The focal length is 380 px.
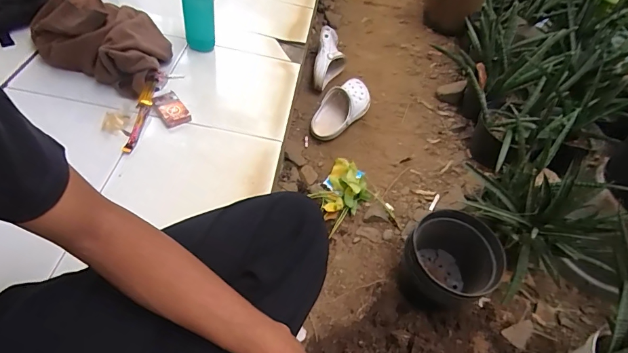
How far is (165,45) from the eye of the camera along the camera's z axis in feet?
3.067

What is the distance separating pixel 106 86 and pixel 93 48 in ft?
0.304

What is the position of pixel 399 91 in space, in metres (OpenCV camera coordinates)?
(0.294, -0.292, 1.298)

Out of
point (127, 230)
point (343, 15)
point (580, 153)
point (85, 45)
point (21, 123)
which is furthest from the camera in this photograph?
point (343, 15)

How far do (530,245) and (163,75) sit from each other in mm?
902

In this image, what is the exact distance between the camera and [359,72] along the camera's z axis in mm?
1335

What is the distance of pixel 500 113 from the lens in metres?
1.094

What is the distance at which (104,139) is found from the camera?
2.557 ft

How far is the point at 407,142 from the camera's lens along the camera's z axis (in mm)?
1149

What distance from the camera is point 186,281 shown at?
1.328 ft

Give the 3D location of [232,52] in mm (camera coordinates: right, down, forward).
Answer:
(-221, -338, 1039)

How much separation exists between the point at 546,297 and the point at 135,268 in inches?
34.85

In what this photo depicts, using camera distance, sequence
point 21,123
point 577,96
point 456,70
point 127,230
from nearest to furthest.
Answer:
point 21,123 → point 127,230 → point 577,96 → point 456,70

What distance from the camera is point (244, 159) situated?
806mm

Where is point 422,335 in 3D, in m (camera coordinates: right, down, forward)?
(0.205, 0.301, 0.718)

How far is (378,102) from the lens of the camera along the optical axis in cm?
124.8

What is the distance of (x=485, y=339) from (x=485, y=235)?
0.238 meters

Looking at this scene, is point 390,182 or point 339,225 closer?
point 339,225

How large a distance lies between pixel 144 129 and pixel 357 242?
0.544 m

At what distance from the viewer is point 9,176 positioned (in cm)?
30.4

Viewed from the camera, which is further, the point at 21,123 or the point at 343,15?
the point at 343,15

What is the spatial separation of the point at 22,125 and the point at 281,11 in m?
0.980

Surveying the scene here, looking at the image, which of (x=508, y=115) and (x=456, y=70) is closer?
(x=508, y=115)
